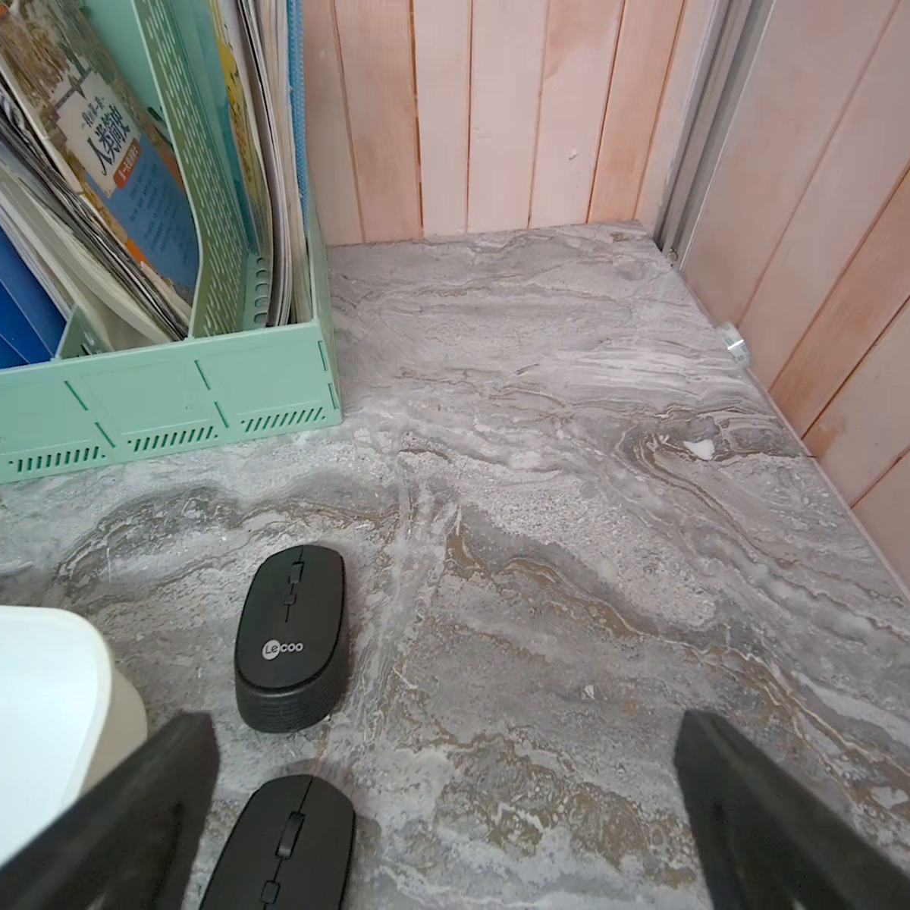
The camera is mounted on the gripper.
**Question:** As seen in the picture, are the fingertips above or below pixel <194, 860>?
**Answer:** above

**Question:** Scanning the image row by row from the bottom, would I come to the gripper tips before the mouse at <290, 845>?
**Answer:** no

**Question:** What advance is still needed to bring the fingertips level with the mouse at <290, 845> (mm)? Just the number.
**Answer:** 65

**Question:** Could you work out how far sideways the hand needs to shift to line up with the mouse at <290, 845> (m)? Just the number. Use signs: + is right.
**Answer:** -0.071

